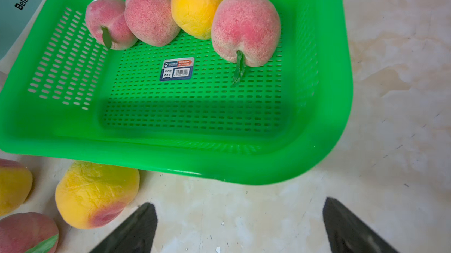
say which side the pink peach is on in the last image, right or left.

Left.

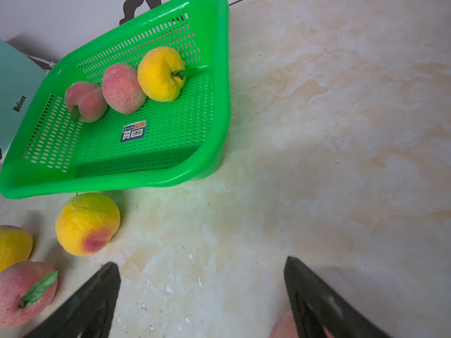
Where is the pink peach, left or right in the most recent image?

Left.

